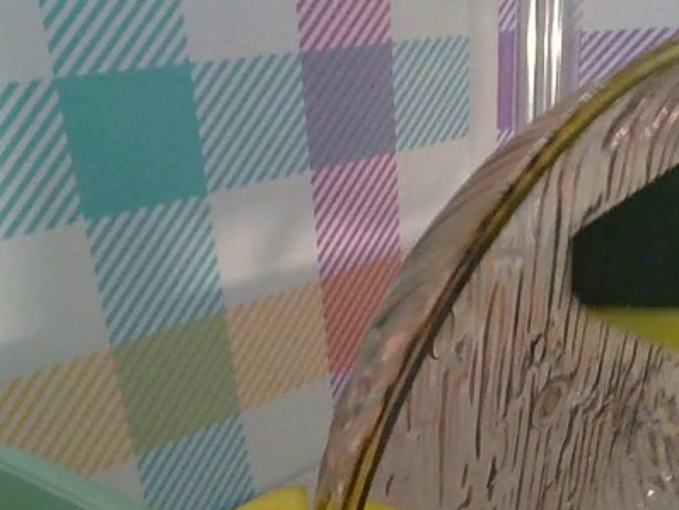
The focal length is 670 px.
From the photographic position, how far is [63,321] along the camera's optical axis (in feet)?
1.390

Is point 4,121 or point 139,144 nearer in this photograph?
point 4,121

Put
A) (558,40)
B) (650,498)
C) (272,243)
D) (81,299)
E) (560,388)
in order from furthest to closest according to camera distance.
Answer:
(558,40), (272,243), (81,299), (650,498), (560,388)

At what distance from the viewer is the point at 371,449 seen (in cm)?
7.1

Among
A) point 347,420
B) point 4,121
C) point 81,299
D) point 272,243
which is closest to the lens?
point 347,420

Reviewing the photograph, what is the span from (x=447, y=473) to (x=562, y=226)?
2.01 inches

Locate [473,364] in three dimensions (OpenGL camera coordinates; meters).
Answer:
(0.025, -0.020, -0.124)

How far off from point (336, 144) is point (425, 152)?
0.097 metres

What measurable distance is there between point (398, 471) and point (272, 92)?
0.407m

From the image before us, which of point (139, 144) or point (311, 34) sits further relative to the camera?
point (311, 34)

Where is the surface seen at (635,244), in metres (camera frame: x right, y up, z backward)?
(0.042, 0.001, -0.095)

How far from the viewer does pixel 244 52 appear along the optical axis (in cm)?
46.5

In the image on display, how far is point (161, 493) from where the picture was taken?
0.490 meters

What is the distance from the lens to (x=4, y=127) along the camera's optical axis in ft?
1.253

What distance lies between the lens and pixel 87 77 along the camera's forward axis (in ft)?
1.328

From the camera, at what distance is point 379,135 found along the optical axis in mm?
553

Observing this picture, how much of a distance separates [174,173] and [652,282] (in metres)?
0.397

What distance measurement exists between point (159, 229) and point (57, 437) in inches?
6.07

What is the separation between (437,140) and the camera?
595mm

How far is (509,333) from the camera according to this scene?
0.425ft

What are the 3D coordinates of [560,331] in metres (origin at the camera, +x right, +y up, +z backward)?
(0.046, -0.016, -0.139)

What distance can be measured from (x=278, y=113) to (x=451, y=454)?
15.71 inches

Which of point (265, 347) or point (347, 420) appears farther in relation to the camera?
point (265, 347)
